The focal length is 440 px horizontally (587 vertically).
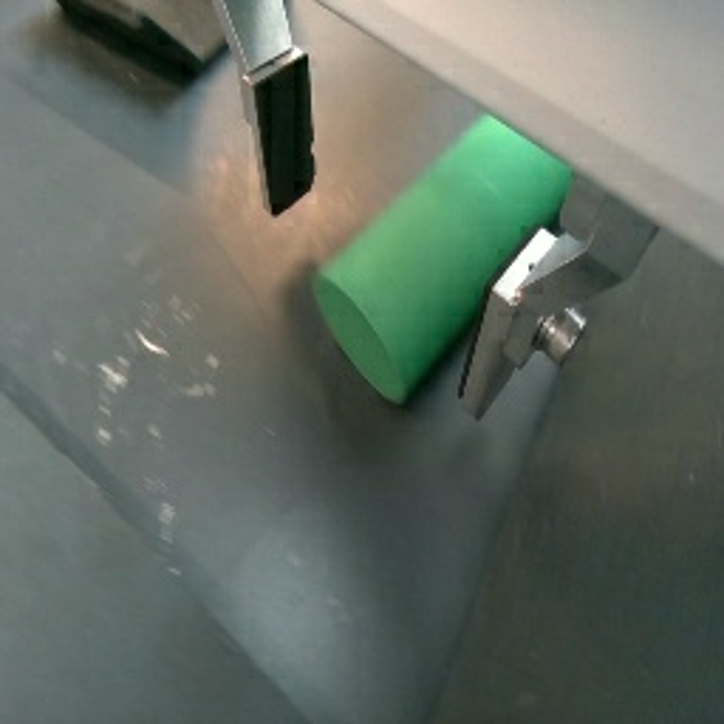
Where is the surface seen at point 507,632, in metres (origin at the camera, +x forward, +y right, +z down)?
(0.109, 0.038, 0.050)

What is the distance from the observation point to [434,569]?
13.2 centimetres

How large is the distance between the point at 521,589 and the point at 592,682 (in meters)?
0.024

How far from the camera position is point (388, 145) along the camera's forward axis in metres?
0.208

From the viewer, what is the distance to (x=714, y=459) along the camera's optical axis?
0.097 m

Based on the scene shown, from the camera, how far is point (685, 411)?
0.108 m

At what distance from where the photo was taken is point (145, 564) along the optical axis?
0.123m

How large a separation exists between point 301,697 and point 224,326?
3.92 inches

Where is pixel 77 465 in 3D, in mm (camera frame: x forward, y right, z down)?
(149, -94, 26)

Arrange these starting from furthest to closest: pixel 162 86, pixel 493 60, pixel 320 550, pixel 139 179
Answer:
1. pixel 162 86
2. pixel 139 179
3. pixel 320 550
4. pixel 493 60

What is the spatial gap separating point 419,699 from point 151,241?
0.166m

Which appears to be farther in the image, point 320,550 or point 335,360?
point 335,360

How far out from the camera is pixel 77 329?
0.561ft

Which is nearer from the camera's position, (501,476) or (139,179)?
(501,476)

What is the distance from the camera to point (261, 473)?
145mm

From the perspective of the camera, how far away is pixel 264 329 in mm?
168

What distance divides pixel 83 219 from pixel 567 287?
0.198 m

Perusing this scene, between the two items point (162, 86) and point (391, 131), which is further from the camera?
point (162, 86)

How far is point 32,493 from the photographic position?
0.124 m

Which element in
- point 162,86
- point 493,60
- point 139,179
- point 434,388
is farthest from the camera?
point 162,86

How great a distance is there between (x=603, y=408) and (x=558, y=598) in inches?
1.81

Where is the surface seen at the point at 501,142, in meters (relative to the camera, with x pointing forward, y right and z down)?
(0.163, 0.055, -0.061)

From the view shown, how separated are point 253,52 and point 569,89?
106 mm
